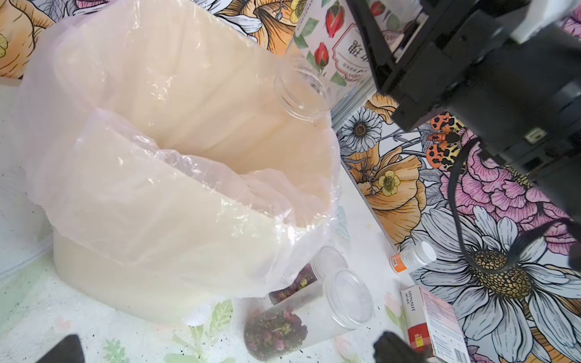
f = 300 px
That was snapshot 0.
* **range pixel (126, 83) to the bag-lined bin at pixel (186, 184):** 15.7 centimetres
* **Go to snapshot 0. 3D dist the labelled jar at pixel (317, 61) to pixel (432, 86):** 10.2 centimetres
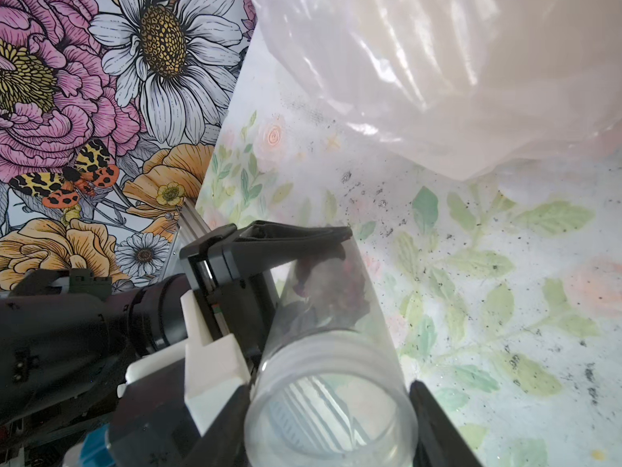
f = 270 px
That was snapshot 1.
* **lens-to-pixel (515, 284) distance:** 24.8 centimetres
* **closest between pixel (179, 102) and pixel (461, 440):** Pixel (461, 440)
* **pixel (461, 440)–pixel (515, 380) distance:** 25.0 centimetres
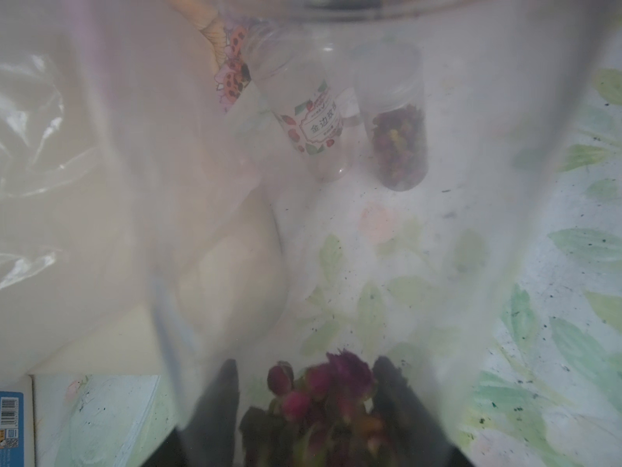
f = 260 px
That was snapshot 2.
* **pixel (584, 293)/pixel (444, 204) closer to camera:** Pixel (584, 293)
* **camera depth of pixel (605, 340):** 17.7 centimetres
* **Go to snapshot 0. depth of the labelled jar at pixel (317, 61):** 25.3 centimetres
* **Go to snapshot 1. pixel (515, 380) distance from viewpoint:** 24.2 centimetres
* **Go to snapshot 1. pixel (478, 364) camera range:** 26.4 centimetres
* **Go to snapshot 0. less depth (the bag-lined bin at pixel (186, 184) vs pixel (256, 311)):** The bag-lined bin at pixel (186, 184)
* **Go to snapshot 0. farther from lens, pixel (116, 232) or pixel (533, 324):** Pixel (533, 324)
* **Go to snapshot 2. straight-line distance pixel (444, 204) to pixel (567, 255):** 9.7 centimetres
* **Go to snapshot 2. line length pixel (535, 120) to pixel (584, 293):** 16.3 centimetres
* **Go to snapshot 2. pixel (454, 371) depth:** 20.3 centimetres
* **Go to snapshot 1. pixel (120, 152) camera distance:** 55.5 centimetres
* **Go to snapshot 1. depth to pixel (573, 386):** 21.6 centimetres
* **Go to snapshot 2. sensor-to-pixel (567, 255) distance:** 20.3 centimetres
